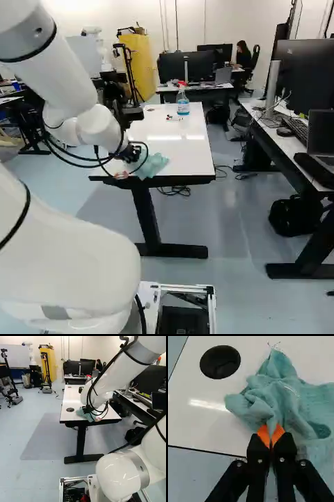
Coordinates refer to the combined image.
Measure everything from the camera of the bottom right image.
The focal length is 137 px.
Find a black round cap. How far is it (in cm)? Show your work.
Position in the image: (220, 362)
Edge pixels: (199, 362), (240, 362)
Apparent size = 240 − 199 = 41 px
Actual size ≈ 8.9 cm
Distance from the camera = focal length × actual size / apparent size = 137 × 8.9 / 41 = 29.7 cm
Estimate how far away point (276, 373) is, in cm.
25.9
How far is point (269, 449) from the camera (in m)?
0.131
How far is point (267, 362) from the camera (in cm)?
27.3
